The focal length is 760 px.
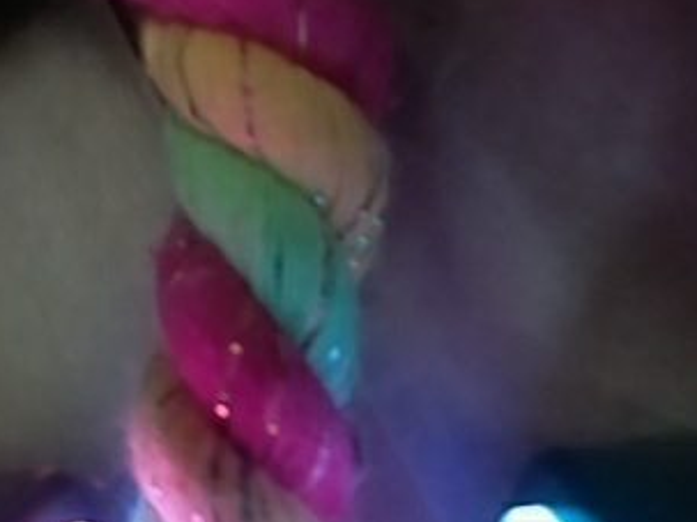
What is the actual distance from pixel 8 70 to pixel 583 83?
5.5 centimetres

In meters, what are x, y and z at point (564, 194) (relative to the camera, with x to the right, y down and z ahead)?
(0.020, -0.006, 0.070)

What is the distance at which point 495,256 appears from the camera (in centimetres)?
7.1

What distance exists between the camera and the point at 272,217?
57 mm

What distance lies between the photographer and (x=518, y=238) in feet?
0.234

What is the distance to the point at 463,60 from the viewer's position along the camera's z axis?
0.070m

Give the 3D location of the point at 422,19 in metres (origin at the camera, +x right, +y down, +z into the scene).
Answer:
(0.007, -0.022, 0.069)

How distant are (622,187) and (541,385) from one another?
20 mm

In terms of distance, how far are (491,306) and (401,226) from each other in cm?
1.1

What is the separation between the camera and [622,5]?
6.8 cm

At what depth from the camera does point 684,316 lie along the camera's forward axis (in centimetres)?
7.1

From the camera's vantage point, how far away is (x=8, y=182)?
74mm

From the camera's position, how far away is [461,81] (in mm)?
70

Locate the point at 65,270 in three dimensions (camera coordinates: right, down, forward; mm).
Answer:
(-29, 1, 75)

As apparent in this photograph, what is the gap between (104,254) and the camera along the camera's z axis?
0.075 meters
